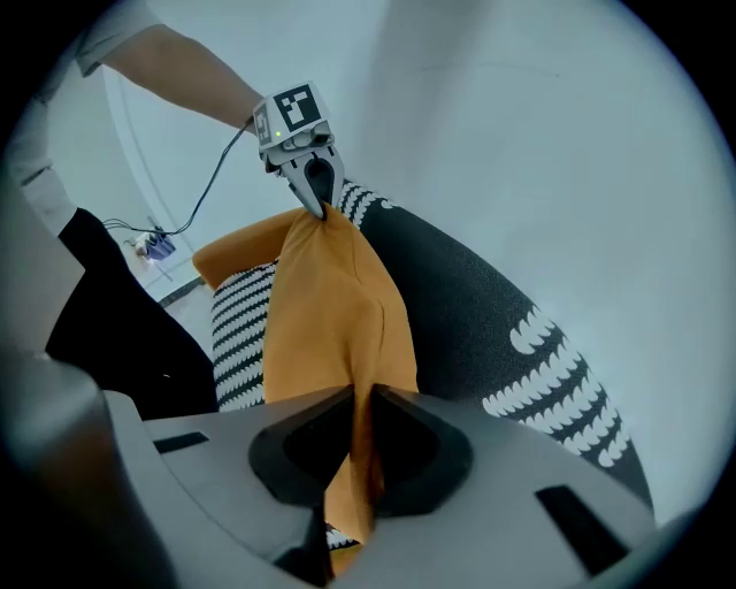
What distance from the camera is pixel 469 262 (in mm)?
266

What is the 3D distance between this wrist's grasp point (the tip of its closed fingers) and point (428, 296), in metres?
0.249

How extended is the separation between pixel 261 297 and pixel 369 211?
1.526 feet

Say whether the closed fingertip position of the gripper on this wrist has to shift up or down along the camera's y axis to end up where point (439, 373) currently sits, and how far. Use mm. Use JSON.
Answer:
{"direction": "down", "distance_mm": 99}

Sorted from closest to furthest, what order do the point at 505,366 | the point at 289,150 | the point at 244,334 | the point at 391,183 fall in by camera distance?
the point at 289,150 < the point at 505,366 < the point at 391,183 < the point at 244,334

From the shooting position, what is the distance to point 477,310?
0.254m

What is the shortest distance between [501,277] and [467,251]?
7.4 cm

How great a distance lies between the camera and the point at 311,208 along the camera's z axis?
0.246 meters

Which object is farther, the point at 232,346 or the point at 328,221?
the point at 232,346

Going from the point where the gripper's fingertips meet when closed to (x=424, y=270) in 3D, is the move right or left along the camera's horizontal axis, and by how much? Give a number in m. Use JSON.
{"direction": "right", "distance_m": 0.110}

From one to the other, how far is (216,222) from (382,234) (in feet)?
4.114

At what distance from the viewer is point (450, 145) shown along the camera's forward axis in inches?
8.65

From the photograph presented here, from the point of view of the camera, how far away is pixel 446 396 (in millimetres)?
322

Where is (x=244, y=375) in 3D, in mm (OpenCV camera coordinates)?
(-348, 212, 396)

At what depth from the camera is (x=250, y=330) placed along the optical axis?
479mm

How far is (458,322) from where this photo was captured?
27.9 cm

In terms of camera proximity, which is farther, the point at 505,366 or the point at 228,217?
the point at 228,217

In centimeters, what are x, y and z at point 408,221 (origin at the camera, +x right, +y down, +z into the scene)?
(8.2, -16.6, 34.8)

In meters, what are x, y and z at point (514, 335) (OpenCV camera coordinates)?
(0.216, 0.054, 0.213)

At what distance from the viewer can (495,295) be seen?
23.7cm

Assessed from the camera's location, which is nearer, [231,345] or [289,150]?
[289,150]

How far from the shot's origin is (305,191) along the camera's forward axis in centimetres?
23.0

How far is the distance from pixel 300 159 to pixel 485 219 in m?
0.302

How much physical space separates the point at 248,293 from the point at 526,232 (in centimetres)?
77.7

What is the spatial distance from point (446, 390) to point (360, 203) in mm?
509

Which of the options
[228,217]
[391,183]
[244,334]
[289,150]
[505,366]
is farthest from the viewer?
[228,217]

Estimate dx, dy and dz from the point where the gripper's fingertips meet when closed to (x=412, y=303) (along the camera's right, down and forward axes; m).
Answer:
(0.093, -0.045, 0.244)
